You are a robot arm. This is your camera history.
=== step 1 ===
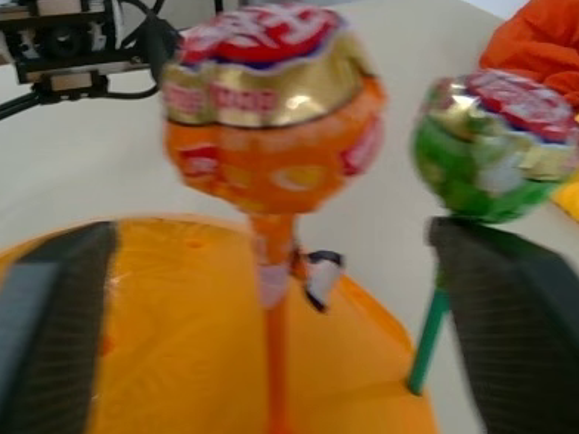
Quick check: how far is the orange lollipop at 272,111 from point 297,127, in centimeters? 0.5 cm
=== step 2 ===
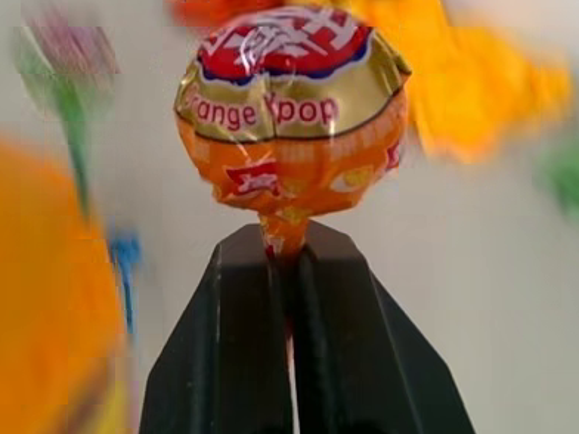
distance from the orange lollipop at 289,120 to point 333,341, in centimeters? 2.7 cm
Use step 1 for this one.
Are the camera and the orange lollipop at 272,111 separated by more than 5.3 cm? yes
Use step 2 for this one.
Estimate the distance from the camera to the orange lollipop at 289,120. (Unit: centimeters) 7.4 cm
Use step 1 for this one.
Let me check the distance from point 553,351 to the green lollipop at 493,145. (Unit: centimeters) 4.3 cm
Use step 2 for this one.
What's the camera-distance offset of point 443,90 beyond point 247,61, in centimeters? 47.9 cm
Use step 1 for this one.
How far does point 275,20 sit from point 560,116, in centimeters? 5.4 cm
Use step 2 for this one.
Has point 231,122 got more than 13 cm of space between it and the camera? no
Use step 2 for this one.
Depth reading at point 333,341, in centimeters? 6.7 cm
